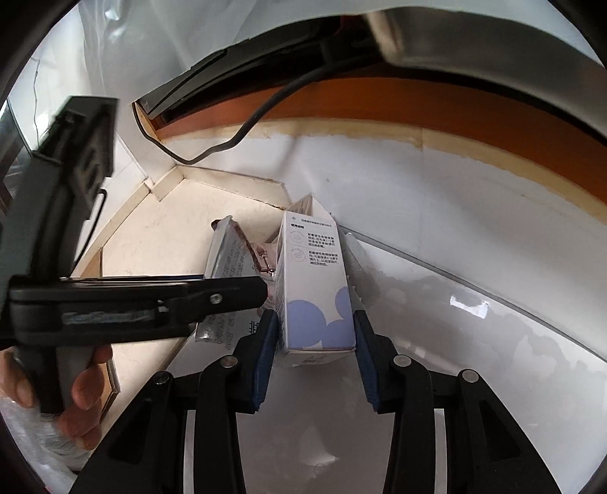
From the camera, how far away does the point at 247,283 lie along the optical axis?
0.416 ft

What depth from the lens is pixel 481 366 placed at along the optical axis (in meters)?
0.123

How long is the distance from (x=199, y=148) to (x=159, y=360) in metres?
0.293

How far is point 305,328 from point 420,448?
0.072 meters

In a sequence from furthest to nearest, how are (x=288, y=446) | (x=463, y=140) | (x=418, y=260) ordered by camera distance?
(x=418, y=260)
(x=288, y=446)
(x=463, y=140)

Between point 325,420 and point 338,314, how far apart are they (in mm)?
89

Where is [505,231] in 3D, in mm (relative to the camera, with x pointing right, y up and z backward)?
(112, 17, -101)

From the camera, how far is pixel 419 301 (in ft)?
0.546

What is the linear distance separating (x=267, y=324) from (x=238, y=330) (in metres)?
0.053

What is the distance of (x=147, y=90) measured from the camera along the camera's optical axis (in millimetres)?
134

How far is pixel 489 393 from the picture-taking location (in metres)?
0.051

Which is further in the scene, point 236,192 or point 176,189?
point 176,189

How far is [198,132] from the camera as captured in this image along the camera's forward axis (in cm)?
26.2

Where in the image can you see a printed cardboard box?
[316,288]

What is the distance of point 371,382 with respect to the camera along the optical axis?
2.92 inches

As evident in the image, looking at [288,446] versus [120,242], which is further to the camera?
[120,242]

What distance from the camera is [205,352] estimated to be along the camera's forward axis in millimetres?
194

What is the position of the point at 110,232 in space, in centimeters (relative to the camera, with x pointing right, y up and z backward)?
(-57.3, 8.1, -48.2)
